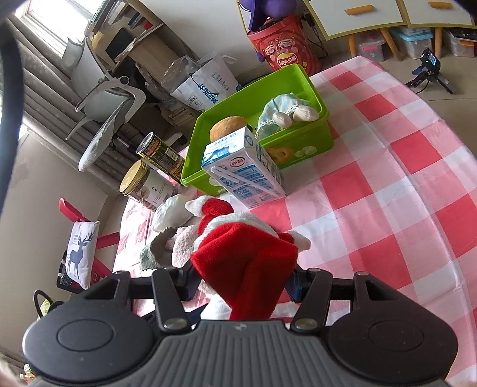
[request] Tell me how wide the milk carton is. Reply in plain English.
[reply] My estimate is 6.9cm.
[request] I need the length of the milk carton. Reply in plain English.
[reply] Approximately 10.7cm.
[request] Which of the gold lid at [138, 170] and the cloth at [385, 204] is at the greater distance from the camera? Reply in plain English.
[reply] I think the gold lid.
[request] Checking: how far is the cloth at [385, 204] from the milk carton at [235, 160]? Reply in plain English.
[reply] Around 17.5cm, point to point.
